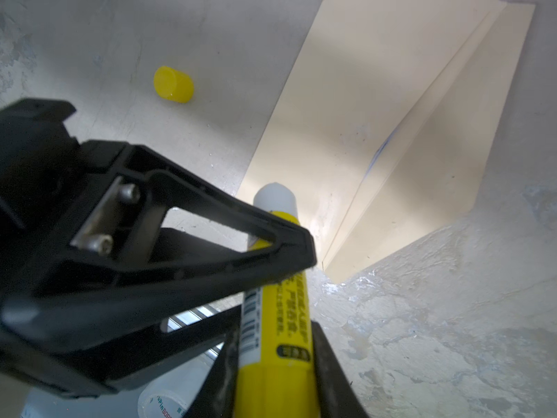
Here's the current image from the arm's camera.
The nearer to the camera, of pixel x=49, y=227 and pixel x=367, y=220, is pixel x=49, y=227.
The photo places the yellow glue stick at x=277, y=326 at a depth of 8 cm.
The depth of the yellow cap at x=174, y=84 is 20 cm.
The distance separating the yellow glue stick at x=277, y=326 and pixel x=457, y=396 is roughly 25 cm.
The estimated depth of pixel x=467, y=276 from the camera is 19 cm.
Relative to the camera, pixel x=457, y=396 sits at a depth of 22 cm.
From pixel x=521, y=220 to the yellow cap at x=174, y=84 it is 29 cm.
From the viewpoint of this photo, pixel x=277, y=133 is 21 cm away.
